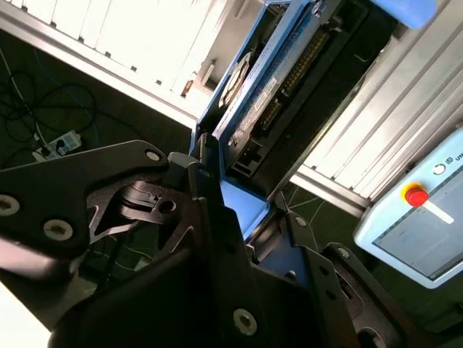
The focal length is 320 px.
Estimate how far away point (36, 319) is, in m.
0.06
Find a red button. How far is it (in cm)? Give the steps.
Pixel: (416, 195)
Edges: (409, 189), (423, 204)
Size in the image = sqrt((423 - 409)^2 + (204 - 189)^2) = 21 px
True size ≈ 3.1 cm
Depth = focal length * true size / size in the image = 320 * 3.1 / 21 = 47.2 cm
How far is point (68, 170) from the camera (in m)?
0.09
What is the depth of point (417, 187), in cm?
48.5
